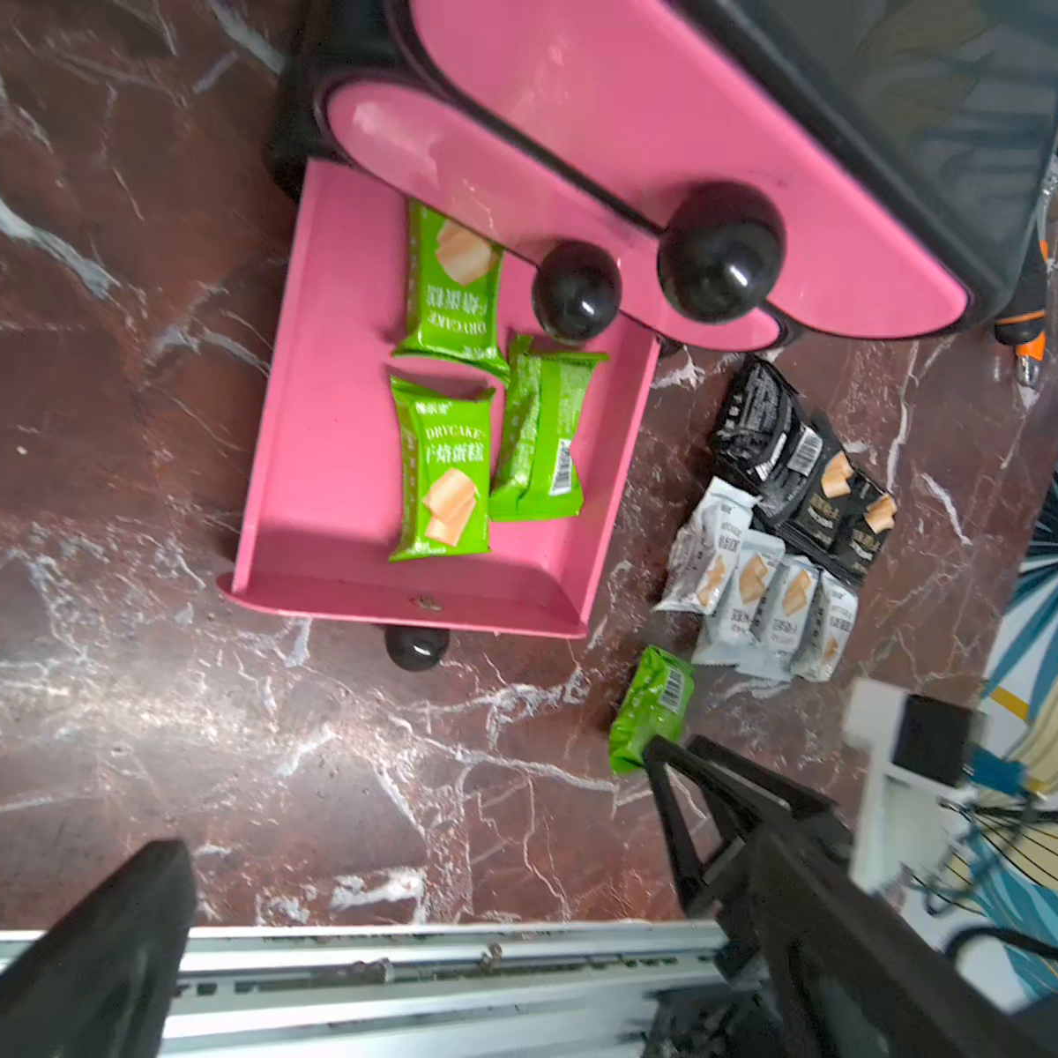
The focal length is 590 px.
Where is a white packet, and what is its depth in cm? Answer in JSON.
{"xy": [711, 538], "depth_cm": 35.5}
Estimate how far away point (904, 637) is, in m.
0.541
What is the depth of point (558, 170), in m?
0.160
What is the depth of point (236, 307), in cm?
23.9
